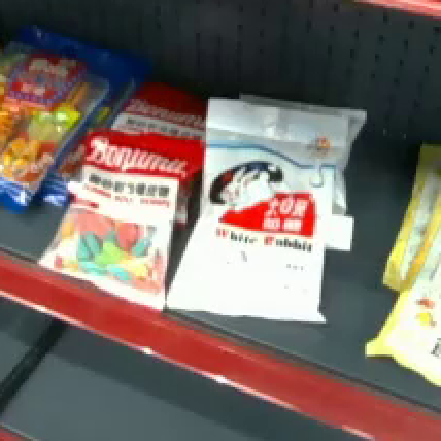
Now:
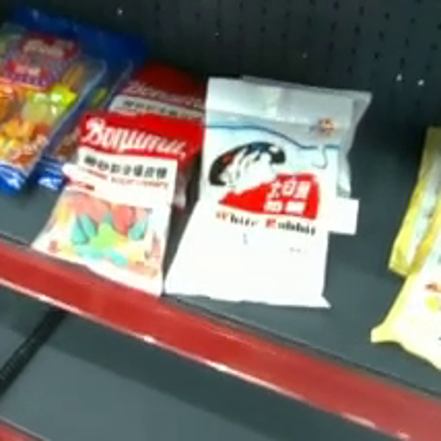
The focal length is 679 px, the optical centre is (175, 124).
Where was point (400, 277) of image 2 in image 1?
[394, 292]
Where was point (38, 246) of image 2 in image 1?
[44, 262]
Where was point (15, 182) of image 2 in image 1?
[22, 199]
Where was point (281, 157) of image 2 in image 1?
[279, 176]
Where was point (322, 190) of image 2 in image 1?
[318, 208]
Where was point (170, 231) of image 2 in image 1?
[171, 248]
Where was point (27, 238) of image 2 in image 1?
[34, 254]
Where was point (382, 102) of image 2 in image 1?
[376, 119]
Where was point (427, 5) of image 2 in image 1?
[419, 28]
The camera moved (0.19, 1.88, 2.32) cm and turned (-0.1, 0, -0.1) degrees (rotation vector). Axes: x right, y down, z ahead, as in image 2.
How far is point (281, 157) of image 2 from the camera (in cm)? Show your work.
Same point in image 1: (279, 176)
Lens distortion: small
Without the rotation = (279, 176) rotated by (0.1, 0, 0.1) degrees = (279, 175)
Disparity in y = 175 - 157 = 18 px
Pixels from centre = 175 - 124 = 51 px
Depth = (focal length × move down - pixels from centre × move ahead) / disparity = (679 × 1.88 - 51 × 2.32) / 18 = (1276.52 - 118.32) / 18 = 1158.2 / 18 = 64.3 cm
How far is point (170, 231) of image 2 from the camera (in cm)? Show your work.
Same point in image 1: (171, 248)
Lens distortion: small
Without the rotation = (171, 248) rotated by (0.1, 0, 0.1) degrees = (171, 247)
Disparity in y = 247 - 231 = 16 px
Pixels from centre = 247 - 124 = 123 px
Depth = (focal length × move down - pixels from centre × move ahead) / disparity = (679 × 1.88 - 123 × 2.32) / 16 = (1276.52 - 285.36) / 16 = 991.16 / 16 = 61.9 cm
